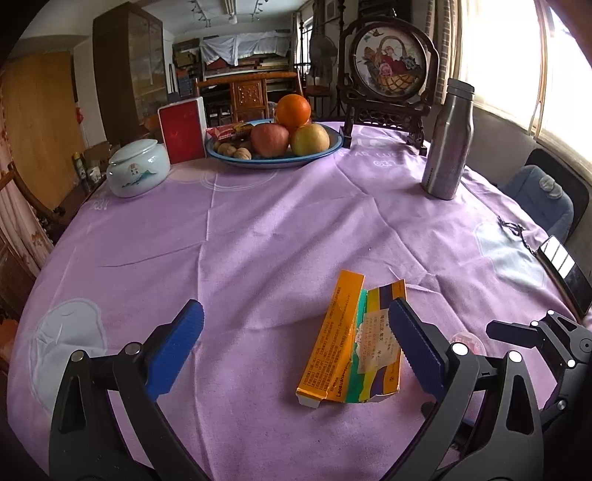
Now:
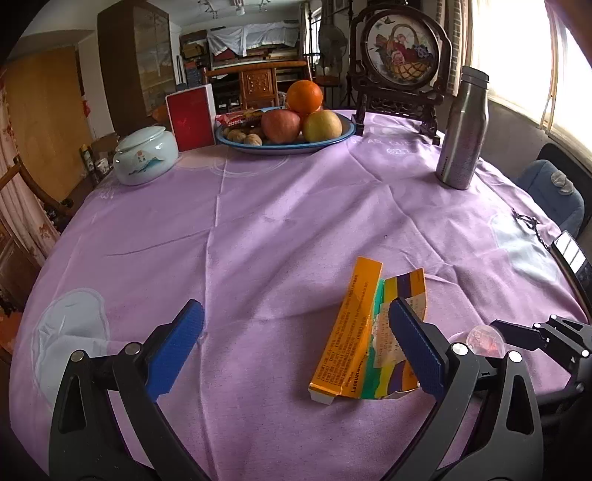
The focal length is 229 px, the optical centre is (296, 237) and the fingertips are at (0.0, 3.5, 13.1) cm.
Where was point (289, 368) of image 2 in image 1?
[278, 375]
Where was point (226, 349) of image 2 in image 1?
[219, 357]
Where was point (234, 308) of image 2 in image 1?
[227, 318]
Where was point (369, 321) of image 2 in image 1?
[352, 330]
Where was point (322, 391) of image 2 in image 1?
[309, 396]
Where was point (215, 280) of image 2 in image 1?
[207, 292]
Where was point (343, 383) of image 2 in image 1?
[328, 387]
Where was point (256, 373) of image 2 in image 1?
[248, 379]
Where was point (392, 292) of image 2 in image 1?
[375, 302]
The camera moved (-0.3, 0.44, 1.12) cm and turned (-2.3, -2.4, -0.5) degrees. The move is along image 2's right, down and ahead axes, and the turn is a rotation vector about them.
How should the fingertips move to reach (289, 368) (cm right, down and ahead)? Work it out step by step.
Same point in image 1: (278, 375)
Lens distortion: too large to triangulate
Estimated depth ~ 13.6 cm
Right of the camera ~ -0.5 cm
Down from the camera ~ 8.8 cm
From the fingertips = (right, down, depth) - fingertips = (-0.5, 8.8, 13.6) - (0.0, 3.5, 13.1) = (-0.5, 5.3, 0.5) cm
If I closed now, would that point be between the fingertips? no
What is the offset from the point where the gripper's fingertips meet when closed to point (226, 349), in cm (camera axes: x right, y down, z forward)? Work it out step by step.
Same point in image 1: (219, 357)
Lens distortion: too large to triangulate
Estimated depth ~ 14.4 cm
Right of the camera ~ -5.0 cm
Down from the camera ~ 8.0 cm
From the fingertips = (right, down, depth) - fingertips = (-5.0, 8.0, 14.4) - (0.0, 3.5, 13.1) = (-5.0, 4.5, 1.3) cm
If I closed now, would that point be between the fingertips? no
